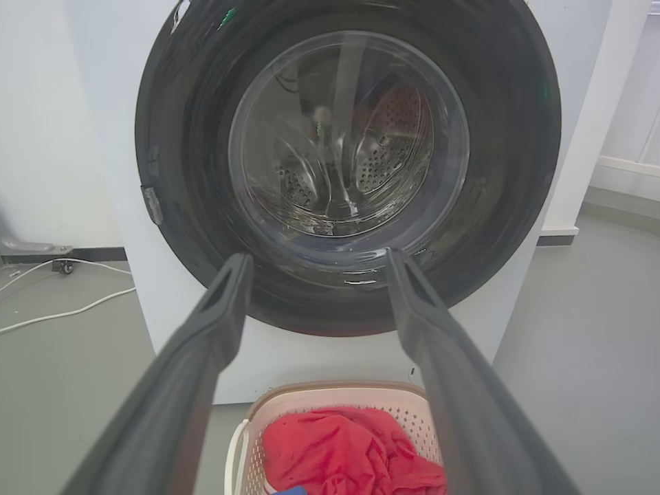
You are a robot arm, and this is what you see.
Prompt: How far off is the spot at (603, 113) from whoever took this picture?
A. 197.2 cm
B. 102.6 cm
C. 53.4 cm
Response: B

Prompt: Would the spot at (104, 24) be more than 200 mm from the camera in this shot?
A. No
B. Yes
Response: B

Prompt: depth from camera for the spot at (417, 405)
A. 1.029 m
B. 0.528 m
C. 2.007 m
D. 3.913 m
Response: B

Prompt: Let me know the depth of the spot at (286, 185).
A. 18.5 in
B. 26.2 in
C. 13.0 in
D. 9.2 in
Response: A

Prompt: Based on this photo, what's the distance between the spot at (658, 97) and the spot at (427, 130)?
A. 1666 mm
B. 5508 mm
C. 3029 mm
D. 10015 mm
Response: A

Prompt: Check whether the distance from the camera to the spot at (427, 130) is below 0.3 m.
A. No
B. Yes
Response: A

